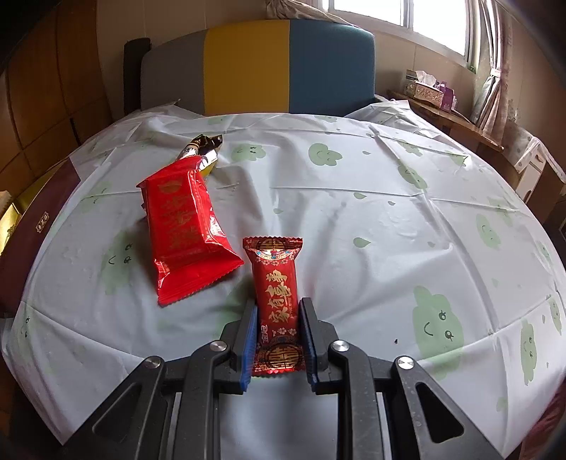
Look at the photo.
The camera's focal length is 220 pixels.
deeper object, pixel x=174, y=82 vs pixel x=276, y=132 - Pixel x=174, y=82
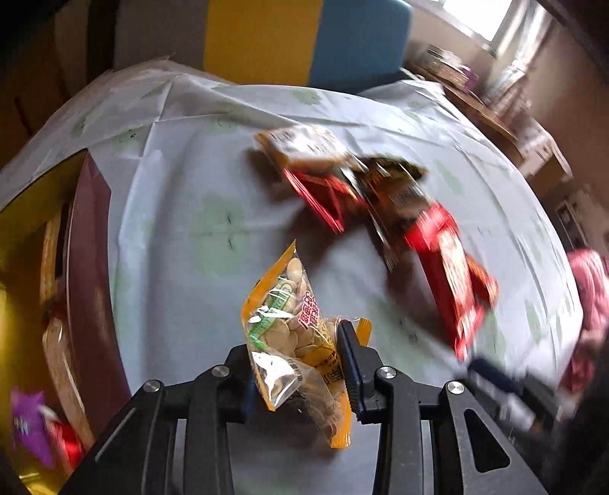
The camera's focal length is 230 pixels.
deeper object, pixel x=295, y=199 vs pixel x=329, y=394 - Pixel x=295, y=199
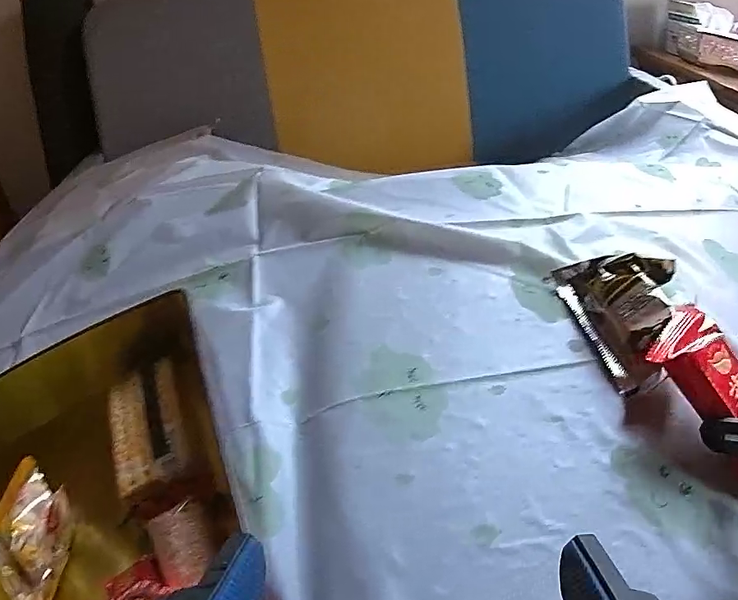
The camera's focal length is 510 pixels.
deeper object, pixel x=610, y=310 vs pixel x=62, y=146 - Pixel x=62, y=146
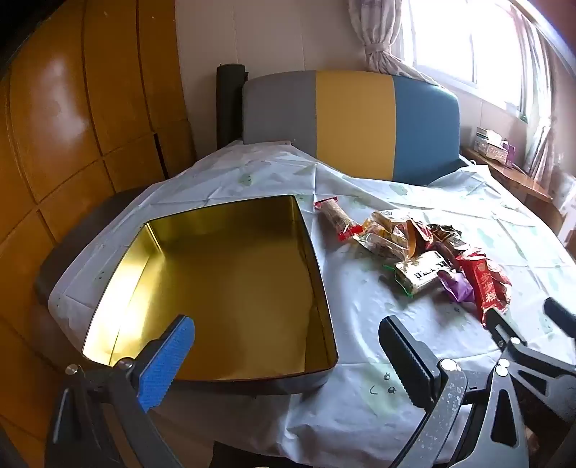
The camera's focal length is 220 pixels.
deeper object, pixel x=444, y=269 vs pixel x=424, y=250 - Pixel x=424, y=250
